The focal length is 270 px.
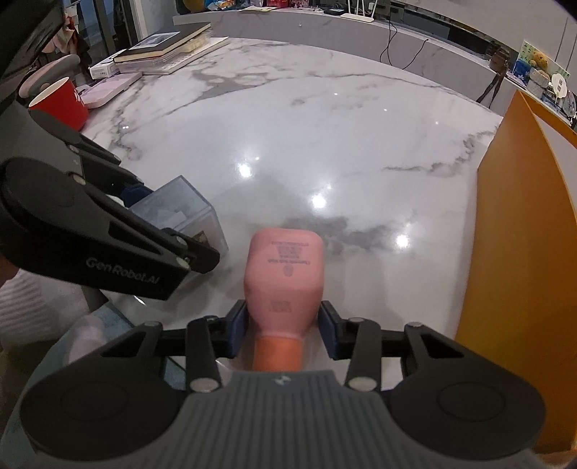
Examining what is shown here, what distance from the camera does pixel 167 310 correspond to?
0.520ft

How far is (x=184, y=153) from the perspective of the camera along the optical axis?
23.4 cm

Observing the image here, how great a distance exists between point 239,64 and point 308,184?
0.296 meters

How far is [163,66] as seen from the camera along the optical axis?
348 mm

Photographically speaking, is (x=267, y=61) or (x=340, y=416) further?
(x=267, y=61)

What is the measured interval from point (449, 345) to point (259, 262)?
0.294 feet

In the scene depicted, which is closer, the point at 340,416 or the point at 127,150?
the point at 340,416

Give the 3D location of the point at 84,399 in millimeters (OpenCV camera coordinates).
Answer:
(-45, 36, 40)

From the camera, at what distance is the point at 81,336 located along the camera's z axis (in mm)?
135

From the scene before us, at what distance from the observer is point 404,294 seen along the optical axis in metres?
0.161

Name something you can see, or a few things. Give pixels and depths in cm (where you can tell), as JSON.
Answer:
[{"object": "red cup", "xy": [61, 103]}, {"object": "box", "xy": [180, 217]}, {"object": "orange cap", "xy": [278, 354], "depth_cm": 10.8}]

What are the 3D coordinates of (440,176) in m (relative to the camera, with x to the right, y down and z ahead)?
(0.165, -0.067, 0.219)

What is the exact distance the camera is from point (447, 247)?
17.8 centimetres

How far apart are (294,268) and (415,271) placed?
0.104 meters

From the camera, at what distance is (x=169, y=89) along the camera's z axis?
318mm

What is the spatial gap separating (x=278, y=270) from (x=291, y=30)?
4.984 ft

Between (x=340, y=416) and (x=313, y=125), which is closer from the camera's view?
(x=340, y=416)

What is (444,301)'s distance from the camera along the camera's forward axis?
0.511 ft
